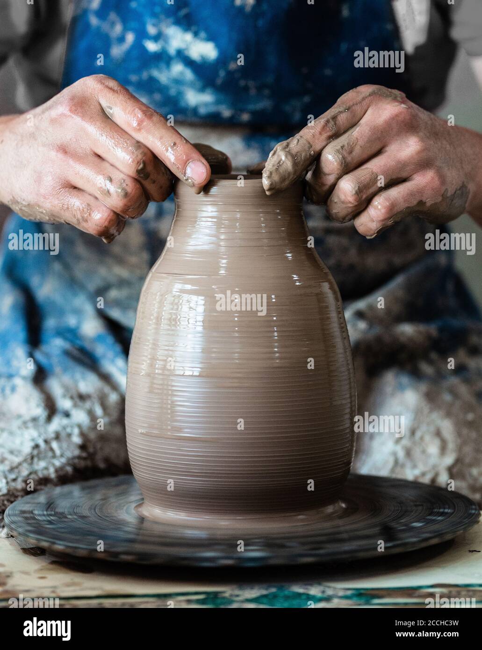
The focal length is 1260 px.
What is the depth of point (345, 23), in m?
1.14
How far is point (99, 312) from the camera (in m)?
1.16
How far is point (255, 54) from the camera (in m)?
1.13
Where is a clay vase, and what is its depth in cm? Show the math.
Position in the image: (240, 363)
Opposite edges: (237, 518), (240, 181)
Span in pixels = sqrt((240 - 237)**2 + (518 - 181)**2) = 337 px
Physical span ~ 22.0 cm
Depth = focal length * physical span / span in pixels = 1260 * 22.0 / 337 = 82.3 cm
